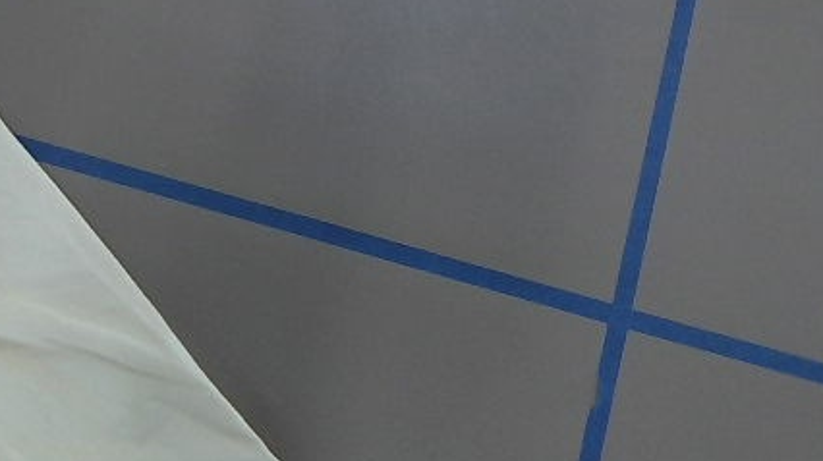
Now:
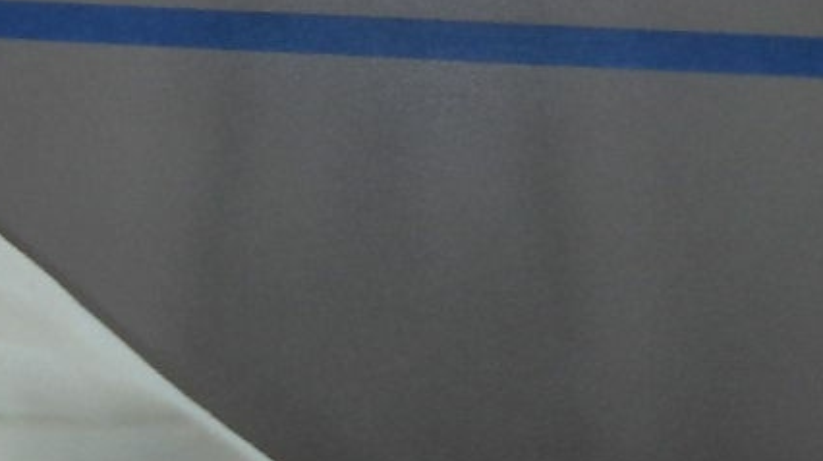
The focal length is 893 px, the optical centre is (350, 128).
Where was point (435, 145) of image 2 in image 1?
[334, 288]
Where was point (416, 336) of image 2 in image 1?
[306, 370]
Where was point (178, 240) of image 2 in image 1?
[215, 307]
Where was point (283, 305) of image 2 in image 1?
[253, 345]
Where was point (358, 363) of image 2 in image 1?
[279, 376]
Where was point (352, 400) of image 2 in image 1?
[273, 391]
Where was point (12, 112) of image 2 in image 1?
[152, 231]
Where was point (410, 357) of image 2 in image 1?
[301, 379]
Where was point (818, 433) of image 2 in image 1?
[457, 445]
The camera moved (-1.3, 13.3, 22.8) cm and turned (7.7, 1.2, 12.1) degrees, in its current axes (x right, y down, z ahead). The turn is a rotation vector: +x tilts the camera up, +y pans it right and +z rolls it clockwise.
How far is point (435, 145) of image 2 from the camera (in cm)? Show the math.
Same point in image 1: (334, 288)
Lens distortion: small
Without the rotation = (334, 288) rotated by (-7.7, -1.2, -12.1) degrees = (363, 417)
Shift in y = 417 − 145 = 272 px
Pixels from centre = 417 − 128 = 289 px
Depth = (focal length × move down − pixels from centre × move ahead) / shift = (893 × 13.3 − 289 × 22.8) / 272 = (11876.9 − 6589.2) / 272 = 5287.7 / 272 = 19.4 cm
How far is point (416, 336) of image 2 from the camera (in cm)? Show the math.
Same point in image 1: (306, 370)
Lens distortion: small
Without the rotation = (306, 370) rotated by (-7.7, -1.2, -12.1) degrees = (352, 510)
Shift in y = 510 − 336 = 174 px
Pixels from centre = 510 − 128 = 382 px
Depth = (focal length × move down − pixels from centre × move ahead) / shift = (893 × 13.3 − 382 × 22.8) / 174 = (11876.9 − 8709.6) / 174 = 3167.3 / 174 = 18.2 cm
